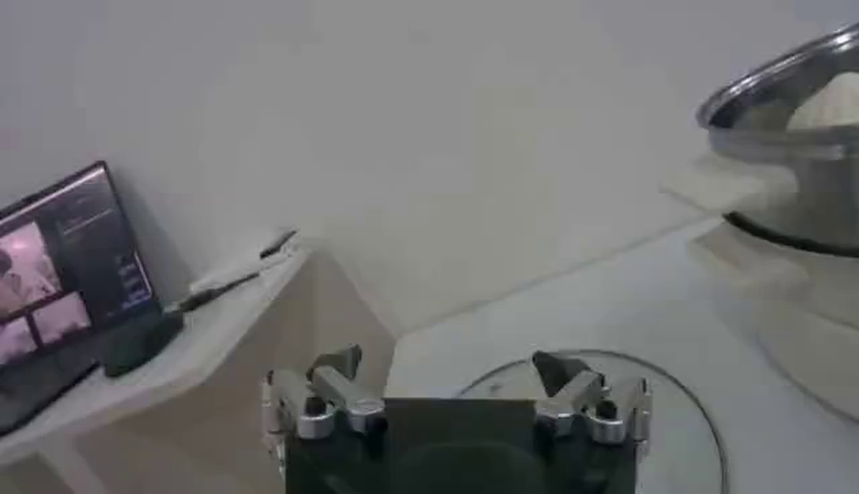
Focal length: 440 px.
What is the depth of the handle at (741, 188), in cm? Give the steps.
True span ≈ 8.0 cm
Edges: (670, 176), (792, 197)
Span in the image = √((792 - 670)² + (197 - 176)²) = 124 px
Depth = focal length × true span / span in the image = 440 × 8.0 / 124 = 28.4 cm
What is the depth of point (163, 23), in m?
0.62
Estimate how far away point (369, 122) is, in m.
0.65
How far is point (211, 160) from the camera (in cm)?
68.2
